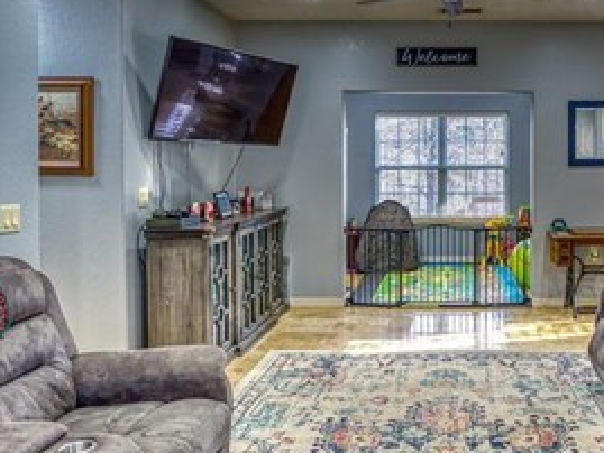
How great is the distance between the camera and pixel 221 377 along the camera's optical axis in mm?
2958

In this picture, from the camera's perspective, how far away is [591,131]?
20.6 feet

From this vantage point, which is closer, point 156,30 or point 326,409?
point 326,409

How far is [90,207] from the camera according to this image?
484 centimetres

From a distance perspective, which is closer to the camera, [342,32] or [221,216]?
[221,216]

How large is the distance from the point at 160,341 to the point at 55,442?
2.71 meters

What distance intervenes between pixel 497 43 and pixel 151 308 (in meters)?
3.97

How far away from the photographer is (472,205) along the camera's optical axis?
9849 mm

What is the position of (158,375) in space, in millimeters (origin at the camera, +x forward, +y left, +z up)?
(2964, 540, -595)

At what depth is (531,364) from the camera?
4531mm

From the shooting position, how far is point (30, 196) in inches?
136

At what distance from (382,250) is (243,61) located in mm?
3748

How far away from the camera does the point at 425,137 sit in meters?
9.98

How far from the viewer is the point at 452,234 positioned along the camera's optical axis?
9.82m

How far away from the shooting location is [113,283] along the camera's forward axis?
4.81 metres

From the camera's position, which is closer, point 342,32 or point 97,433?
point 97,433

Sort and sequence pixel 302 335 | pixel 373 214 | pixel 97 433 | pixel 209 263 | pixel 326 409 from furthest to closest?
1. pixel 373 214
2. pixel 302 335
3. pixel 209 263
4. pixel 326 409
5. pixel 97 433

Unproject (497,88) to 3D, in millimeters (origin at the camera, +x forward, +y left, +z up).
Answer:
(6464, -1917, 1361)

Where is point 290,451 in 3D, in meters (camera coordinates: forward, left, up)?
(3.43, 0.03, -1.09)

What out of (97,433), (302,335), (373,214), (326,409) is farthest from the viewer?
(373,214)

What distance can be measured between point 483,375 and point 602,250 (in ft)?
8.79

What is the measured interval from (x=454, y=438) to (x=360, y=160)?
7087 mm

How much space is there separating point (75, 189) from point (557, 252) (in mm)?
4072
